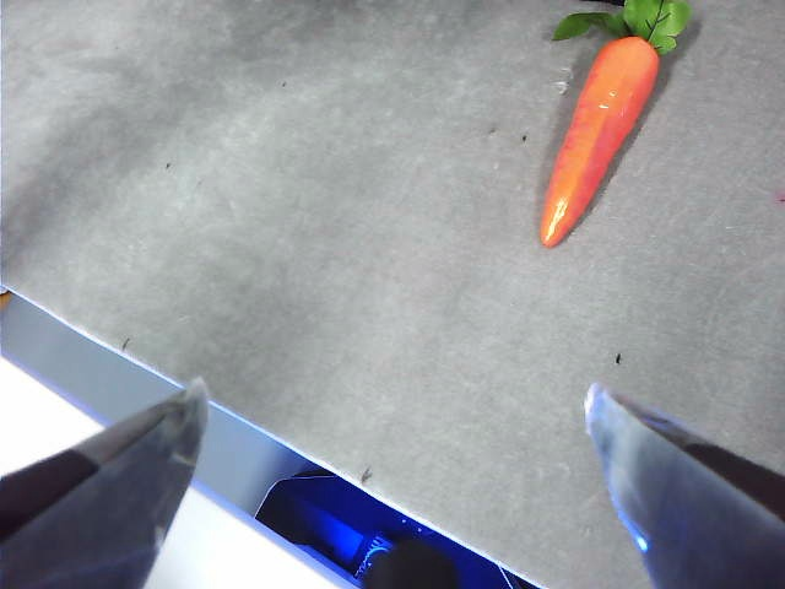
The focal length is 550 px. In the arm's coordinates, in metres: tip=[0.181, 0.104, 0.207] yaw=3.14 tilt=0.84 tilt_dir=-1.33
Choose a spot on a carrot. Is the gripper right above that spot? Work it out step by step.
Carrot: at (622, 74)
Spot straight below the gripper: (490, 487)
Offset right in the image ≈ 0.099 m
Offset up in the image ≈ 0.232 m
Image right, in the arm's axes = (cos(yaw), sin(yaw)) = (cos(3.14), sin(3.14)) = (-1.000, 0.002)
Image up, in the arm's axes = (-sin(yaw), cos(yaw)) = (-0.002, -1.000)
Move = offset right × image right + offset up × image up = 0.099 × (-1.000, 0.002) + 0.232 × (-0.002, -1.000) = (-0.099, -0.232) m
Goal = tip + move = (0.181, 0.104) + (-0.099, -0.232) = (0.082, -0.128) m
Length of the move = √((-0.099)² + (-0.232)²) = 0.252 m
Lined up (within 0.02 m)? 0.252 ≥ 0.02, so no
